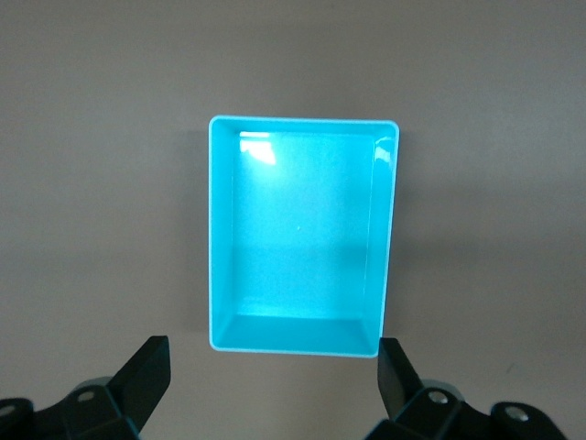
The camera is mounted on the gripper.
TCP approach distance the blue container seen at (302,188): 0.403 meters
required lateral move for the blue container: Right
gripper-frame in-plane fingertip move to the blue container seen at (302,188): Right by 0.020 meters, up by 0.083 meters
